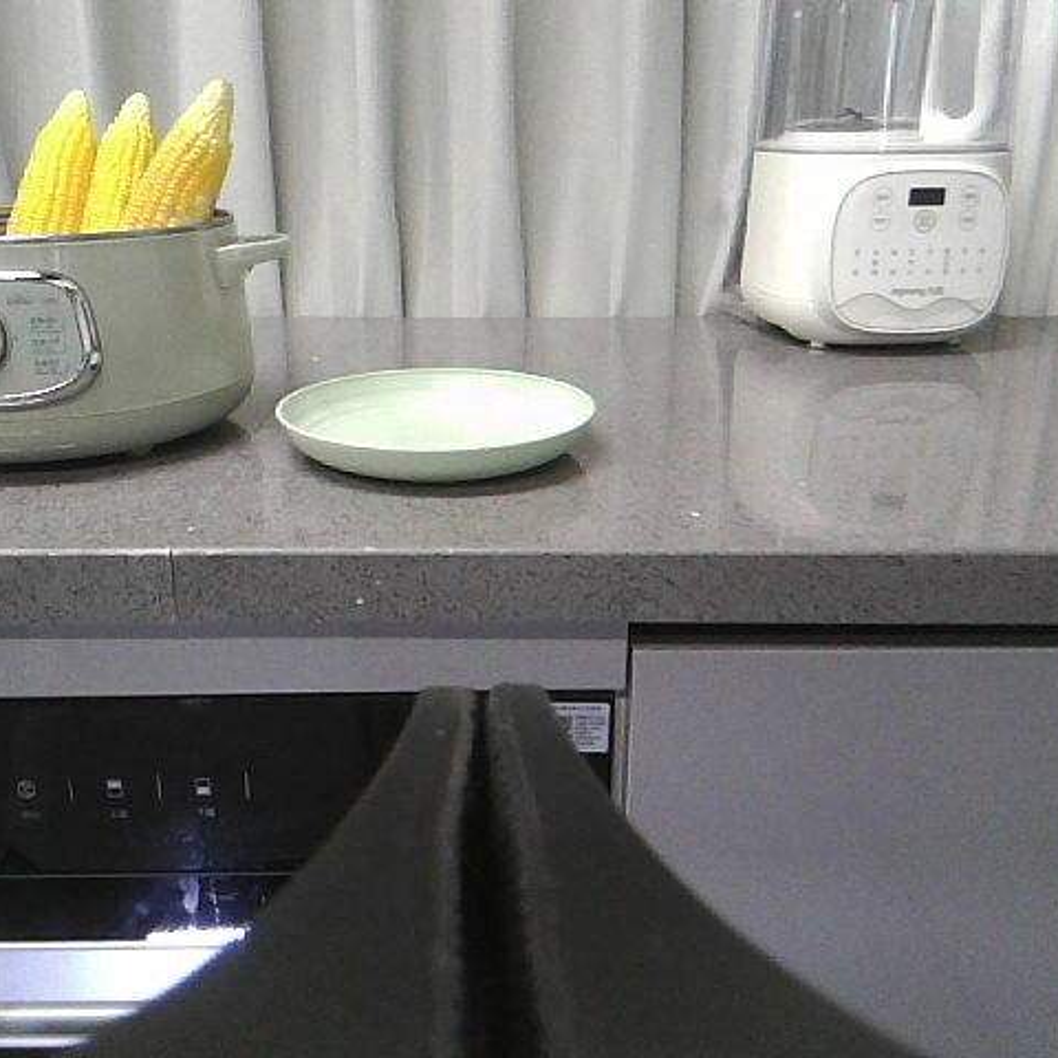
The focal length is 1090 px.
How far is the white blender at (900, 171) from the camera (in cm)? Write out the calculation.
Actual span: about 21.2 cm
Endpoints: (752, 166), (1007, 176)
Span in pixels = sqrt((1007 - 752)^2 + (176 - 166)^2) = 255 px
Distance from the camera = focal length * actual span / span in pixels = 1090 * 21.2 / 255 = 90.6 cm
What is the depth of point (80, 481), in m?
0.624
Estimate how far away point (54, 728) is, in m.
0.576
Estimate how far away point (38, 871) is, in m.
0.605
